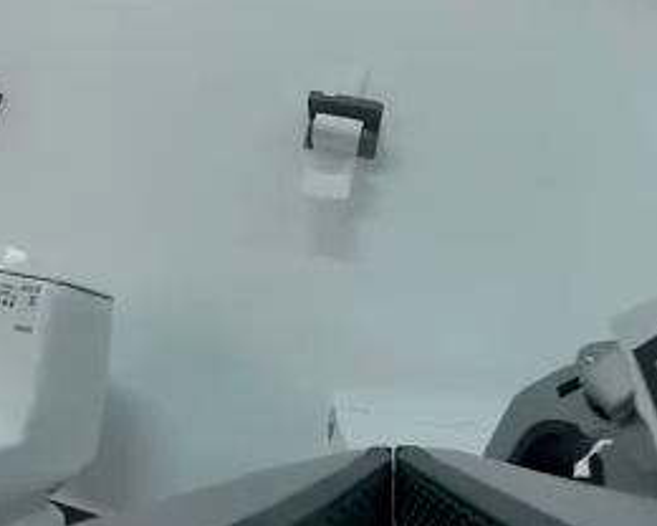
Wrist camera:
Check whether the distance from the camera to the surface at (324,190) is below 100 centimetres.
Yes.
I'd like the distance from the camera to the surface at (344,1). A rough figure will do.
Approx. 95 centimetres.
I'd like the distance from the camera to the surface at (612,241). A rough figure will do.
Approx. 82 centimetres.
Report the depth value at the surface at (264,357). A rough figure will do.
Approx. 80 centimetres.
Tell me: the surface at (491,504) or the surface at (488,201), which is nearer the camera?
The surface at (491,504).
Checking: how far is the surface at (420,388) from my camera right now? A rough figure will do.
Approx. 78 centimetres.
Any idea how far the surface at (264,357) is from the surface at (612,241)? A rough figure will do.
Approx. 91 centimetres.
